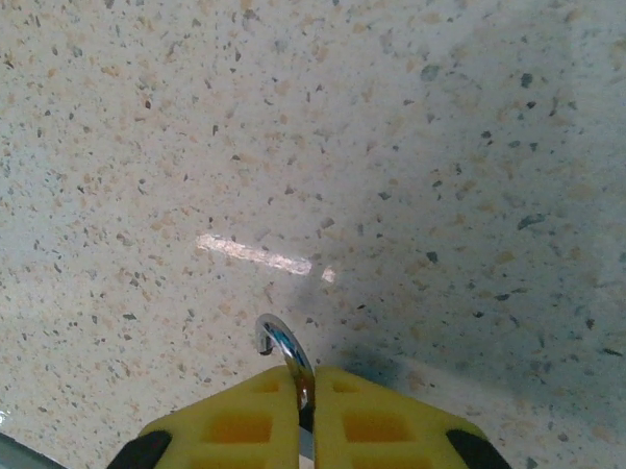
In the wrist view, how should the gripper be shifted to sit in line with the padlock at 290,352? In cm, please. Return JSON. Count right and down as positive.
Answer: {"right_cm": -0.4, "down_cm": -0.9}
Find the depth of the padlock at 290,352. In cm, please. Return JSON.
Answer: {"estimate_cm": 9.0}
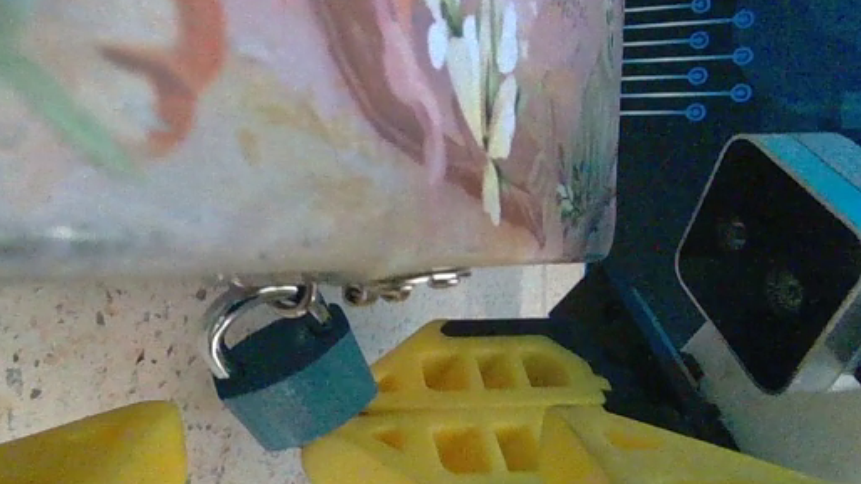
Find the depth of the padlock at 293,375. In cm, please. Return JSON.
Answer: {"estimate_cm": 11.1}
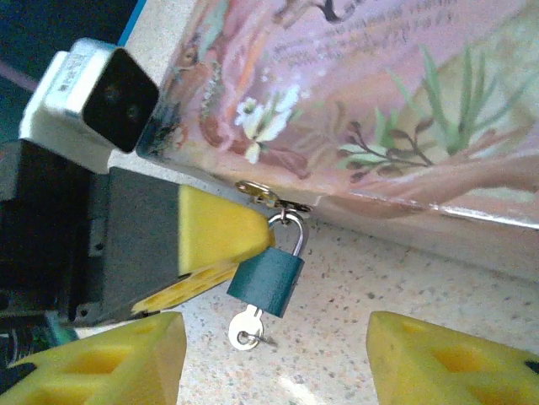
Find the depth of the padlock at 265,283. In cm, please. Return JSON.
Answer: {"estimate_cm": 12.8}
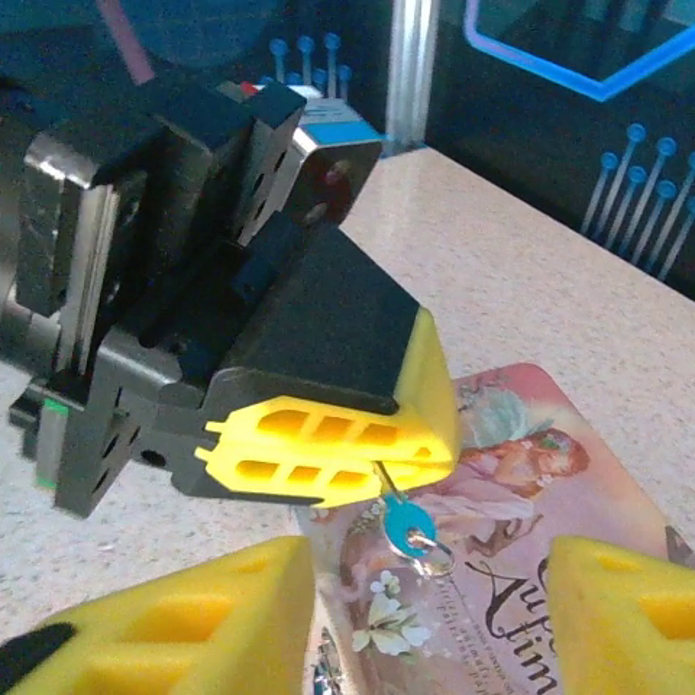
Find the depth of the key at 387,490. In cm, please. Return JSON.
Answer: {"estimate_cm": 13.9}
